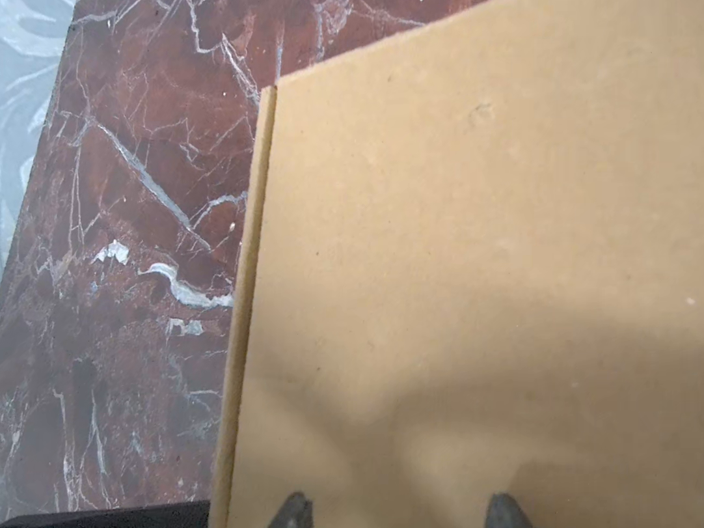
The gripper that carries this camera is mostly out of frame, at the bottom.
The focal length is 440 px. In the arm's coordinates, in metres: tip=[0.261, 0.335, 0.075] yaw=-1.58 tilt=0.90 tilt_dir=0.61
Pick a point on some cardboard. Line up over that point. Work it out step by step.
Cardboard: at (533, 313)
Where the gripper would land: (418, 501)
Gap right in the picture ≈ 0.030 m
Gap up in the picture ≈ 0.039 m
Picture right, in the arm's axes = (cos(yaw), sin(yaw)) = (cos(-1.58), sin(-1.58)) = (-0.009, -1.000)
Picture up, in the arm's axes = (-sin(yaw), cos(yaw)) = (1.000, -0.009)
Move = gap right * picture right + gap up * picture up = 0.030 * (-0.009, -1.000) + 0.039 * (1.000, -0.009) = (0.039, -0.030) m
New position = tip + move = (0.261, 0.335) + (0.039, -0.030) = (0.300, 0.305) m
Distance to move = sqrt(0.039^2 + (-0.030)^2) = 0.049 m
Already lined up (within 0.02 m)? 0.049 >= 0.02, so no
